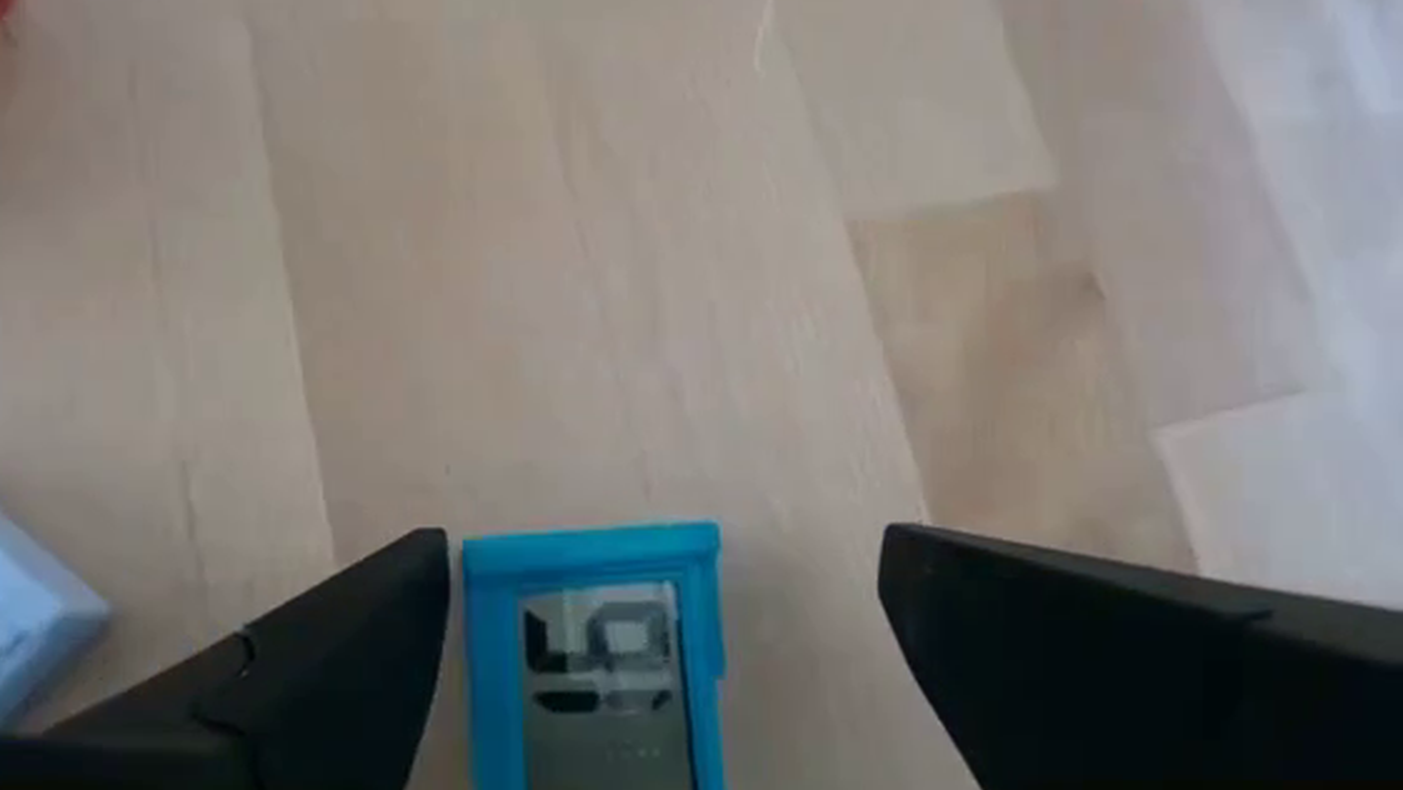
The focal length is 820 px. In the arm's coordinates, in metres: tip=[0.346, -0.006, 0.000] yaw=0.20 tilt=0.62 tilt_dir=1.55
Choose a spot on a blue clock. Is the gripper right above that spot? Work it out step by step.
Blue clock: at (601, 701)
Where the gripper would land: (676, 566)
Offset right in the image ≈ -0.010 m
Offset up in the image ≈ -0.017 m
Image right, in the arm's axes = (cos(yaw), sin(yaw)) = (cos(0.20), sin(0.20)) = (0.980, 0.199)
Image up, in the arm's axes = (-sin(yaw), cos(yaw)) = (-0.199, 0.980)
Move = offset right × image right + offset up × image up = -0.010 × (0.980, 0.199) + (-0.017) × (-0.199, 0.980) = (-0.006, -0.019) m
New position = tip + move = (0.346, -0.006) + (-0.006, -0.019) = (0.340, -0.025) m
Distance to move = √((-0.006)² + (-0.019)²) = 0.01992 m
Lined up (within 0.02 m)? 0.01992 < 0.02, so yes
